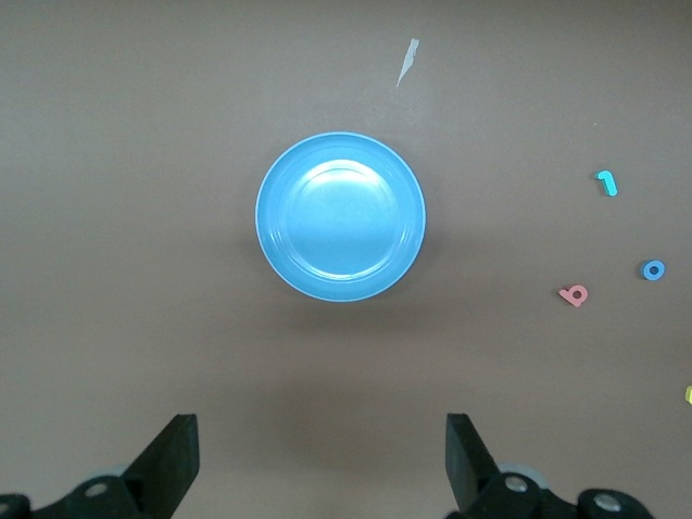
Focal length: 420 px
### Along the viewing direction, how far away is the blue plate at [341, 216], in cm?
51.0

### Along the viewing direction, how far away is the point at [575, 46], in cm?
46.8

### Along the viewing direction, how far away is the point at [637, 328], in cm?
52.7

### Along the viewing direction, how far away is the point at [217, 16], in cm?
47.7

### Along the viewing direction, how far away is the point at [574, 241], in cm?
50.9

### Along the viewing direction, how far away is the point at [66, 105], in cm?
50.3

